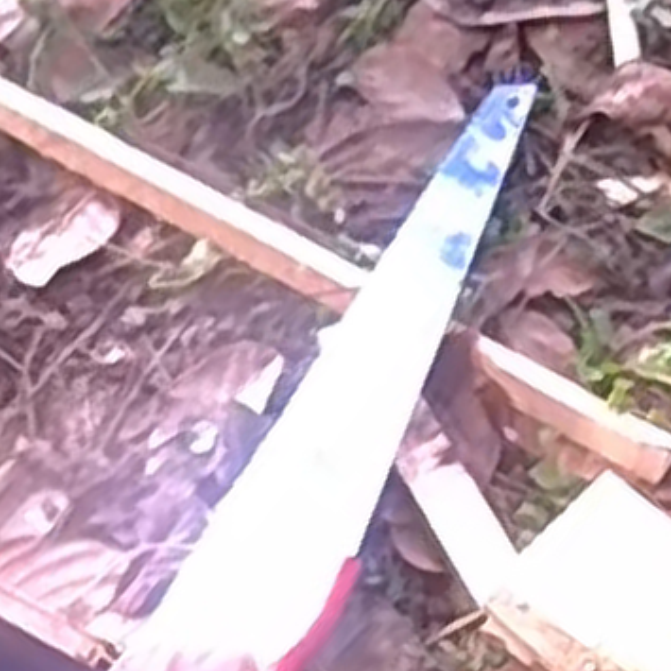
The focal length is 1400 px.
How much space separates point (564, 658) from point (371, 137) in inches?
14.21

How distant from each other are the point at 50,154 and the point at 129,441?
0.208 meters

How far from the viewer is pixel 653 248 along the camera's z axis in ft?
2.619

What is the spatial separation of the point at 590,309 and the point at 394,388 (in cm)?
13.1

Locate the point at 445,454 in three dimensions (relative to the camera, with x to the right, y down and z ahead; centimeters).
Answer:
(5.8, 6.3, 73.3)

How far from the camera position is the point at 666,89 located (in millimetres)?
827

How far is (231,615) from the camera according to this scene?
662 mm

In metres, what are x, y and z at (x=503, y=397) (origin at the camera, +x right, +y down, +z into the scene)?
(0.090, 0.034, 0.746)

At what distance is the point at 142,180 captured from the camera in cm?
86.4

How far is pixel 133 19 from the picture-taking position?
95.3 centimetres

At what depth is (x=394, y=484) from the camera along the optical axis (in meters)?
0.717

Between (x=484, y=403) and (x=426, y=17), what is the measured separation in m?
0.280

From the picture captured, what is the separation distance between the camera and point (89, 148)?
2.886 feet

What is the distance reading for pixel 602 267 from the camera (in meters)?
0.792

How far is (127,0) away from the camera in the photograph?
3.133 feet

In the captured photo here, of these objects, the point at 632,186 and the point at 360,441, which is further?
the point at 632,186

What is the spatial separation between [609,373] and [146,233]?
0.293 meters

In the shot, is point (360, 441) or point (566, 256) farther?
point (566, 256)

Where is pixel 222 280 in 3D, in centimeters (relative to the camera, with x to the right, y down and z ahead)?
(-6.3, -3.1, 81.7)

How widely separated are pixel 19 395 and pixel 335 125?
0.798 feet
